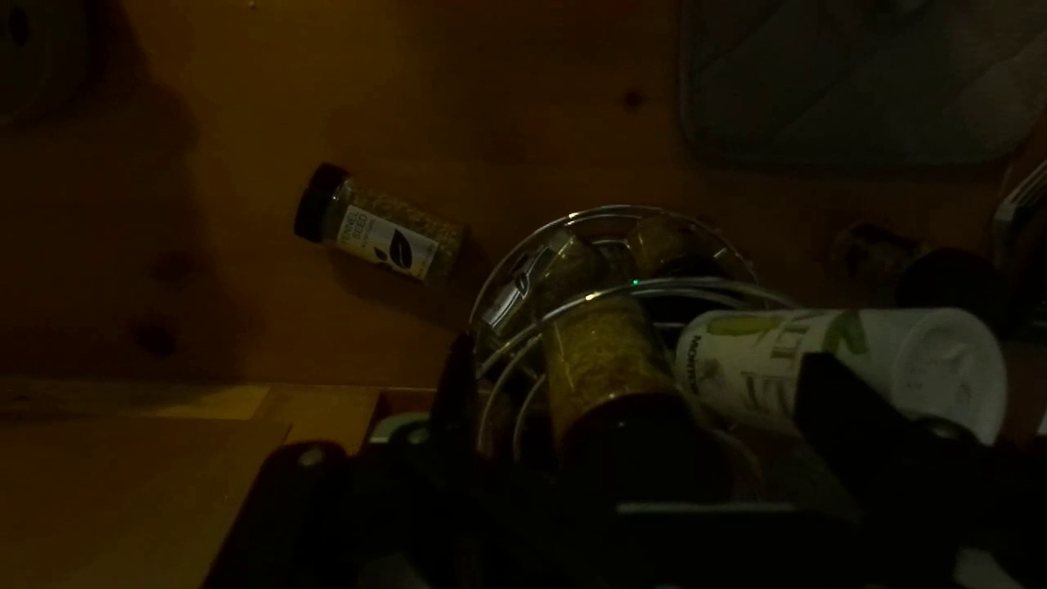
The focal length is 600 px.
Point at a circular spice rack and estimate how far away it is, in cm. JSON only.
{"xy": [601, 223], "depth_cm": 36.9}
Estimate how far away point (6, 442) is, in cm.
33.9
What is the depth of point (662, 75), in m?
0.339
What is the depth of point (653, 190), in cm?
36.4
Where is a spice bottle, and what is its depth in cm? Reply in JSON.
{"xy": [354, 219], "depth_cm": 32.4}
